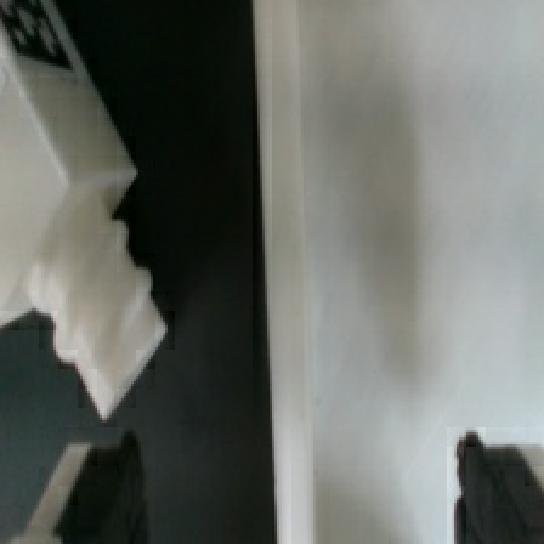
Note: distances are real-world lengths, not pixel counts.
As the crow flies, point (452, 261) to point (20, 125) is 10.6cm.
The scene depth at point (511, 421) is 10.3cm.
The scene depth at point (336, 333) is 9.4cm.
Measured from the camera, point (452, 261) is 10.1cm away.
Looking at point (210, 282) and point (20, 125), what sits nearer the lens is point (20, 125).
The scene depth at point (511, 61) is 9.5cm.
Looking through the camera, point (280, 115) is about 9.5cm away.
